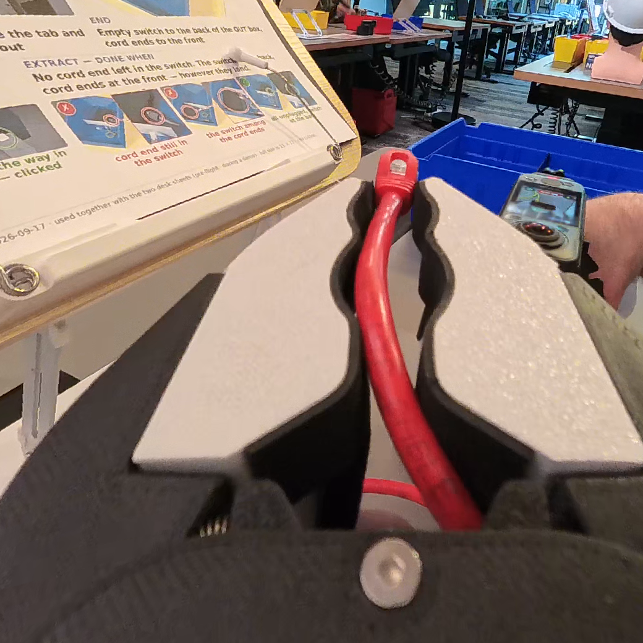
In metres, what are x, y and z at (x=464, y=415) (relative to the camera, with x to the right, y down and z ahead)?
(0.020, 0.012, 0.069)

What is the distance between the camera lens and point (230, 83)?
0.297m

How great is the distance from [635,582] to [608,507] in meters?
0.010

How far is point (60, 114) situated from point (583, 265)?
0.910 ft

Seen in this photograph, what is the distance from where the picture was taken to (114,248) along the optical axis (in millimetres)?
203

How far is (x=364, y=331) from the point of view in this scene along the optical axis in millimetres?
96

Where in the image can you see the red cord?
[382, 308]

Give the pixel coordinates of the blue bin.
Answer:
[527,157]

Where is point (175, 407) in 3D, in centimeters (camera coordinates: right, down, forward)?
(-1.9, 1.1, 7.6)

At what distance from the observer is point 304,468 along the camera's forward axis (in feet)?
0.247

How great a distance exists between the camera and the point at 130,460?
0.235ft

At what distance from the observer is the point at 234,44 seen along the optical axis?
312mm

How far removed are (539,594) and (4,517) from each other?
5.9cm

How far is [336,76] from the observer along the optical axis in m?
3.221

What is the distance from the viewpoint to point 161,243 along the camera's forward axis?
22.4 cm
